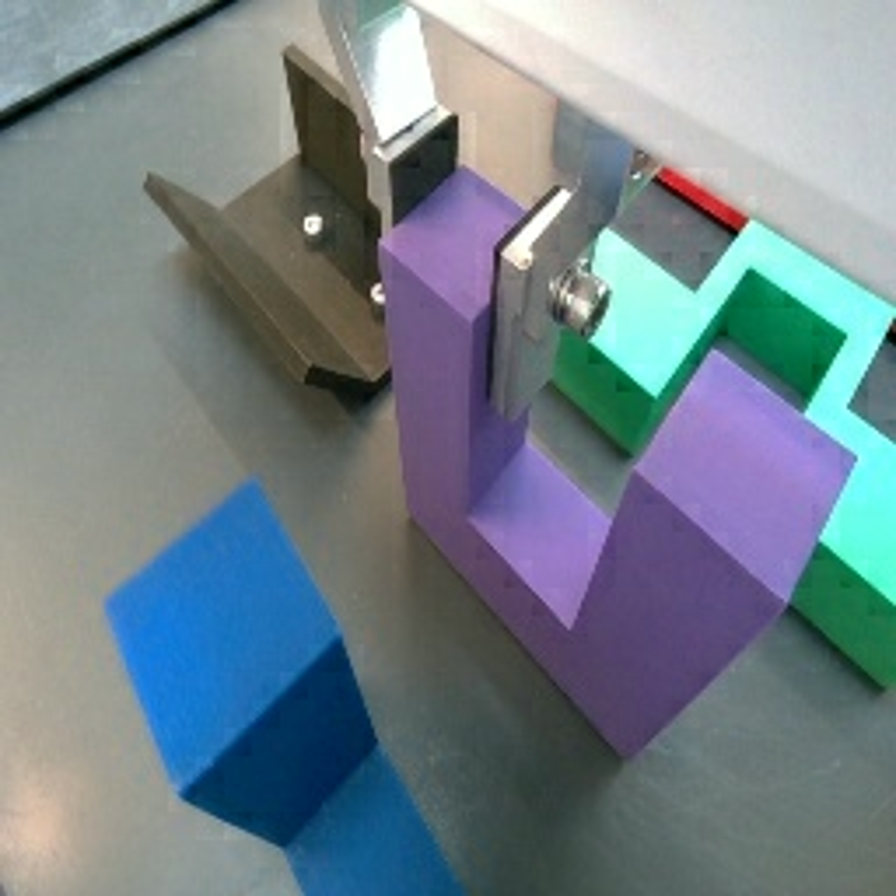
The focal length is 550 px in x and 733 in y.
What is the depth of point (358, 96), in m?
0.122
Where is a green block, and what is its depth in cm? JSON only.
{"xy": [803, 323], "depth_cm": 21.9}
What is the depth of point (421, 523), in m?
0.206
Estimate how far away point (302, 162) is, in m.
0.294
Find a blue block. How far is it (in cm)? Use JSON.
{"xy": [239, 663], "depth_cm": 9.0}
